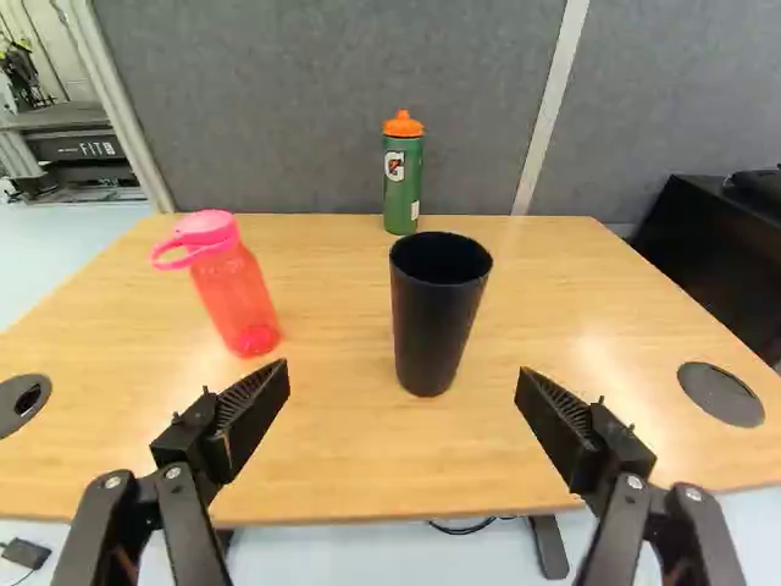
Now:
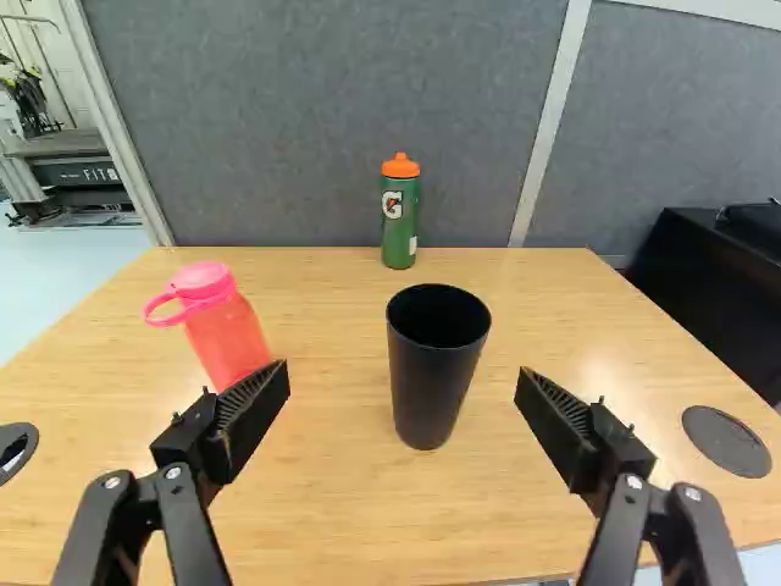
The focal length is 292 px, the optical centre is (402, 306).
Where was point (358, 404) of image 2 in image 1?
[361, 357]
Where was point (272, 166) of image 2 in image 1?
[271, 128]
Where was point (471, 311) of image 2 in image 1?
[473, 255]
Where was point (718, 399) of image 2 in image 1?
[713, 356]
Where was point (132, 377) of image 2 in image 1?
[140, 333]
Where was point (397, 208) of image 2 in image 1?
[399, 169]
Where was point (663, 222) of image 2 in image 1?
[669, 190]
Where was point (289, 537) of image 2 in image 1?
[297, 471]
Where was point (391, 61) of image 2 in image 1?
[392, 13]
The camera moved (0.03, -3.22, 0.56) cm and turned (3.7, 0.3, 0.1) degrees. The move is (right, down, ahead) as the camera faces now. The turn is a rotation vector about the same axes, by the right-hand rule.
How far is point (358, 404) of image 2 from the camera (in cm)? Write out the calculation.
Same point in image 1: (361, 357)
Lens distortion: small
With the camera's turn undone = (361, 357) rotated by (-3.7, -0.3, -0.1) degrees = (359, 377)
Disparity in y = 377 - 404 = -27 px
Pixels from centre = 377 - 306 = 71 px
Depth = (focal length * move down - pixels from centre * move ahead) / disparity = (292 * (-3.22) - 71 * 0.56) / (-27) = (-940.24 - 39.76) / (-27) = -980 / (-27) = 36.3 cm
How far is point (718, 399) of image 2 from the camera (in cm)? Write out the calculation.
Same point in image 1: (713, 356)
Lens distortion: too large to triangulate
Depth by eye ≈ 38.0 cm
